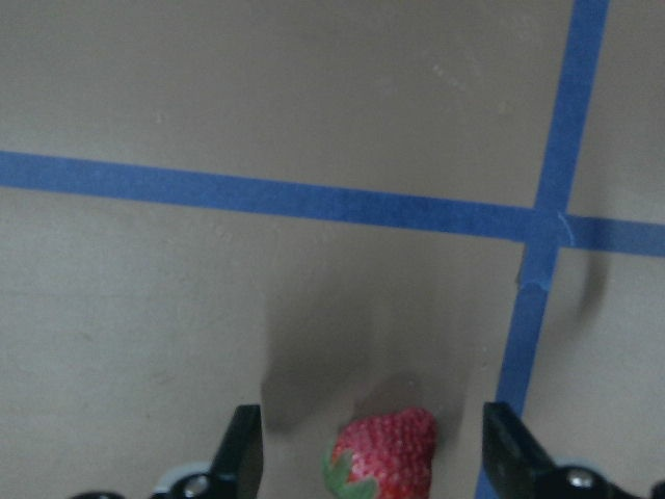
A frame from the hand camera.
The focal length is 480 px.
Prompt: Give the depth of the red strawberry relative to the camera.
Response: ~13 centimetres

